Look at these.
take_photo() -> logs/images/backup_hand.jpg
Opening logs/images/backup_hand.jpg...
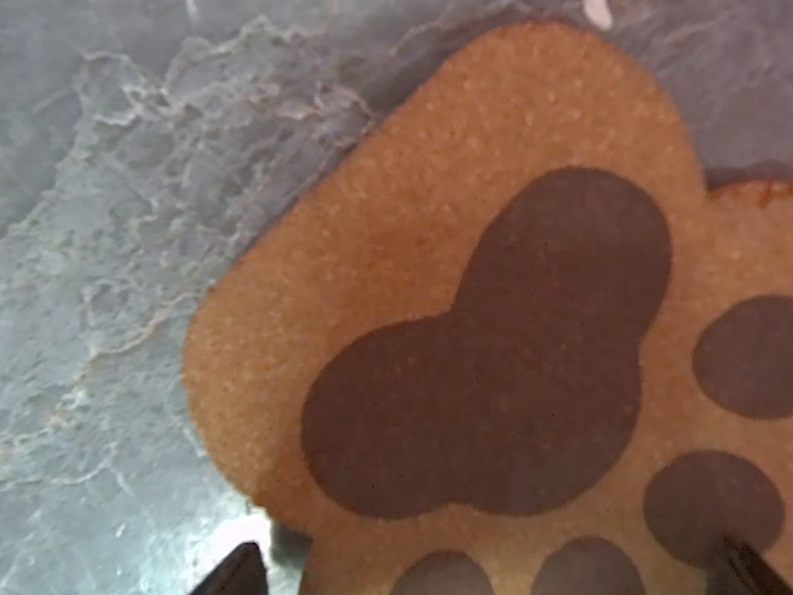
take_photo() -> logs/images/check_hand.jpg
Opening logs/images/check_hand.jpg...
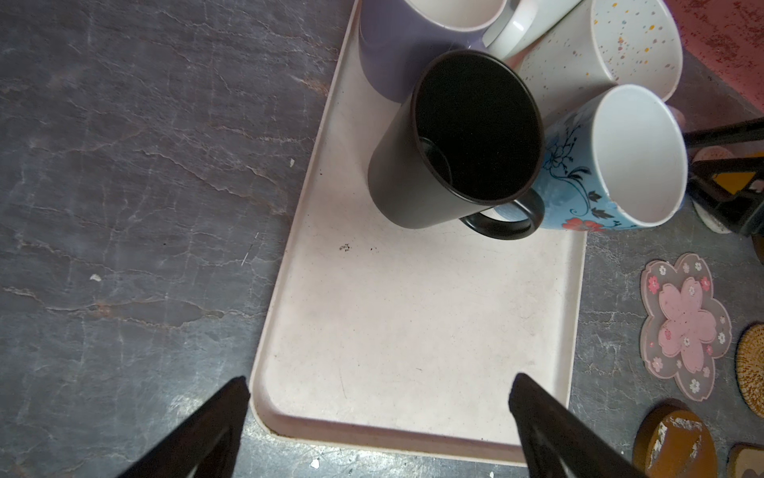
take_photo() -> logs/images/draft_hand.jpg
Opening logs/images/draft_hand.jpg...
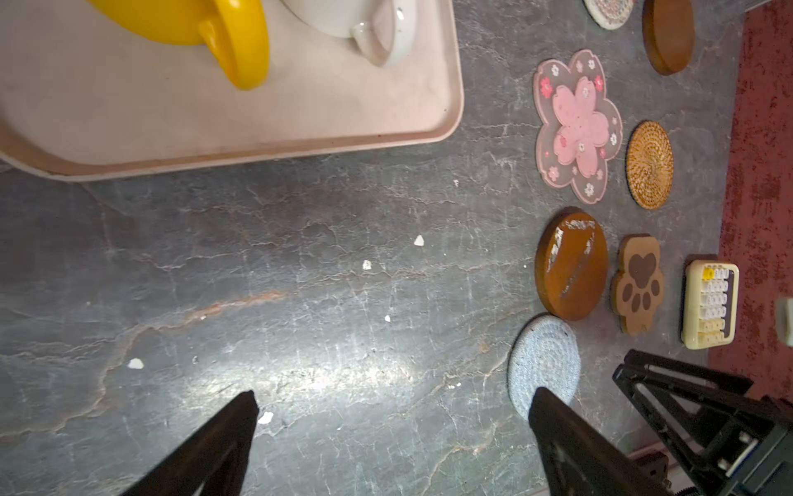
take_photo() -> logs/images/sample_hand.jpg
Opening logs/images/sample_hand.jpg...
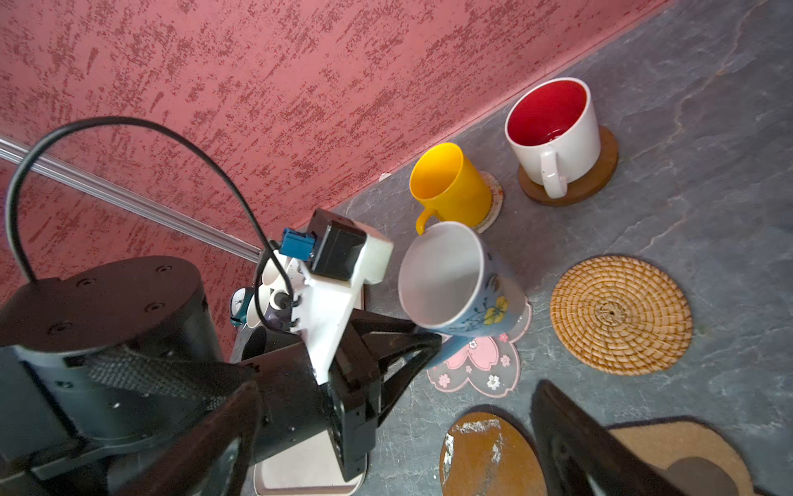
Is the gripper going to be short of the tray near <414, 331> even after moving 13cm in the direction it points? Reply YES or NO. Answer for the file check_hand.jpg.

NO

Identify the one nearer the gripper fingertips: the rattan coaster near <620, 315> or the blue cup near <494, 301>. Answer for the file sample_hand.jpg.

blue cup

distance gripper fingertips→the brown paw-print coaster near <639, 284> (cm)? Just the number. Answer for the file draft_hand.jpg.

42.0

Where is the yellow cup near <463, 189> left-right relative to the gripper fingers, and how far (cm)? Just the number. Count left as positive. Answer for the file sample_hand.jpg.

-9.4

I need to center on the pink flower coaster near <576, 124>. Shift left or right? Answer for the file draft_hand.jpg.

right

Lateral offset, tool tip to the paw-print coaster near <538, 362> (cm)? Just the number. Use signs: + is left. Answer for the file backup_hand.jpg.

-1.1

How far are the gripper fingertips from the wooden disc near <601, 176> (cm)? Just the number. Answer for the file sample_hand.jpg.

34.7

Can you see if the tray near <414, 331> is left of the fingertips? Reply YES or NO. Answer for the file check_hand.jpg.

NO

